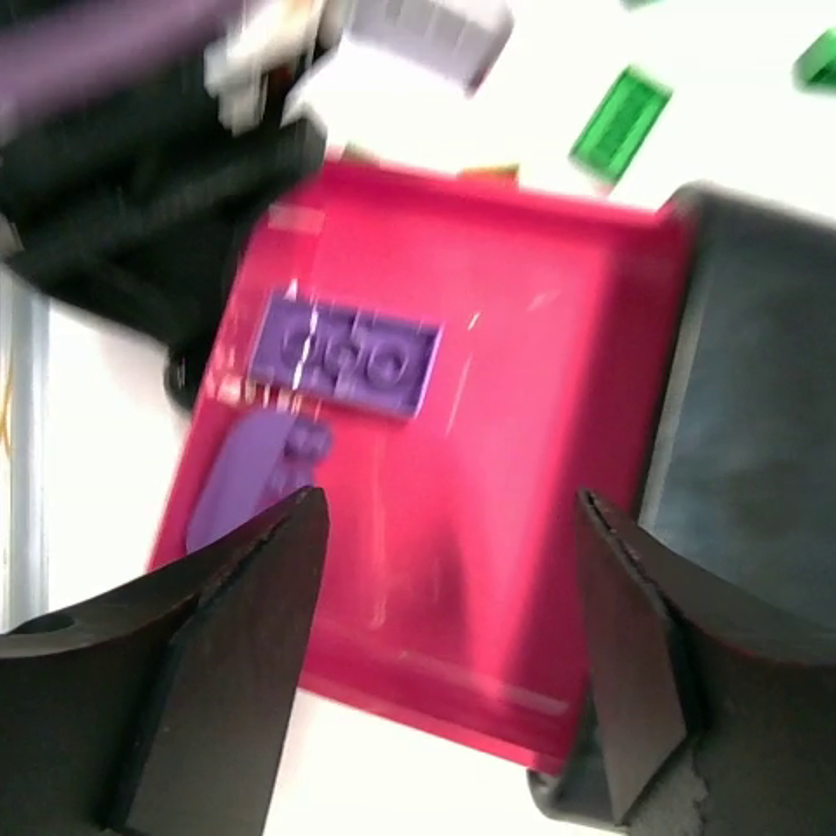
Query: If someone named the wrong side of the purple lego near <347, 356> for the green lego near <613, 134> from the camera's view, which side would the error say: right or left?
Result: Left.
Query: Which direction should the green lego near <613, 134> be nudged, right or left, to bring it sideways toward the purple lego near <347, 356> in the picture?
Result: Left.
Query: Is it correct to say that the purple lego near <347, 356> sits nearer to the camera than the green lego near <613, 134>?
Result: Yes.
